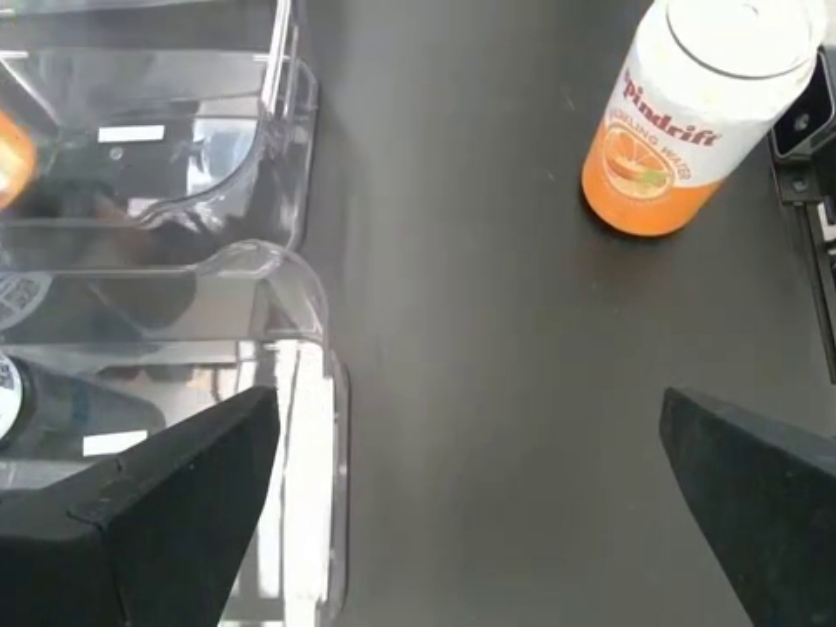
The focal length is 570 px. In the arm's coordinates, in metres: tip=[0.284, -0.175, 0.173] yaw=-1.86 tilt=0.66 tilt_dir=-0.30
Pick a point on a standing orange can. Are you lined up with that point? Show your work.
Standing orange can: pixel (687, 122)
Going straight down, the gripper lands at: (444, 467)
Gap right in the picture ≈ 0.092 m
Gap up in the picture ≈ 0.123 m
Picture right, in the arm's axes = (cos(yaw), sin(yaw)) = (cos(-1.86), sin(-1.86)) = (-0.285, -0.958)
Picture up, in the arm's axes = (-sin(yaw), cos(yaw)) = (0.958, -0.285)
Move = gap right × picture right + gap up × picture up = 0.092 × (-0.285, -0.958) + 0.123 × (0.958, -0.285) = (0.092, -0.123) m
New position = tip + move = (0.284, -0.175) + (0.092, -0.123) = (0.376, -0.298) m
Distance to move = √(0.092² + (-0.123)²) = 0.154 m
Lined up (within 0.02 m)? 0.154 ≥ 0.02, so no
